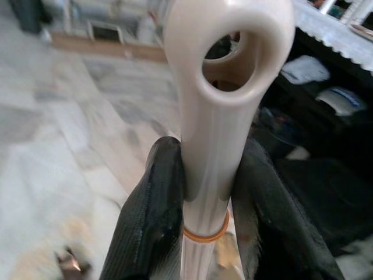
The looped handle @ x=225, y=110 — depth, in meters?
0.064

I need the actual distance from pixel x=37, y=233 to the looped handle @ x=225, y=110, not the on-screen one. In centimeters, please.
97.6

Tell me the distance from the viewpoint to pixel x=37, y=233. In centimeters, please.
81.5

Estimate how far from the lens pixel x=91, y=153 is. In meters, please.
1.101

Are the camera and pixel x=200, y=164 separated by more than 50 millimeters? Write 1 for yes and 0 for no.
1

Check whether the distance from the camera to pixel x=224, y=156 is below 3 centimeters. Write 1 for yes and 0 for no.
0

